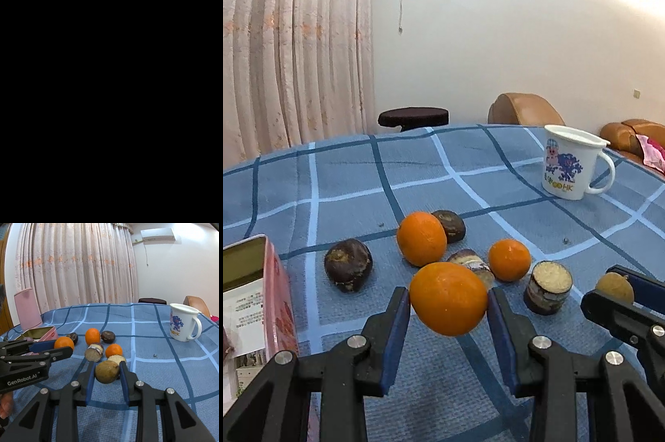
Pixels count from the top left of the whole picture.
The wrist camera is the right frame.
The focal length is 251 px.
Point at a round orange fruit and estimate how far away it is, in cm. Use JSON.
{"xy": [447, 298], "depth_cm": 10.8}
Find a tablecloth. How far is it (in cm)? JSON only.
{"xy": [346, 177], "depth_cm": 34.8}
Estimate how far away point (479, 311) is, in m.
0.112
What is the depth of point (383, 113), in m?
1.994
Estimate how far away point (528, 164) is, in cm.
42.3
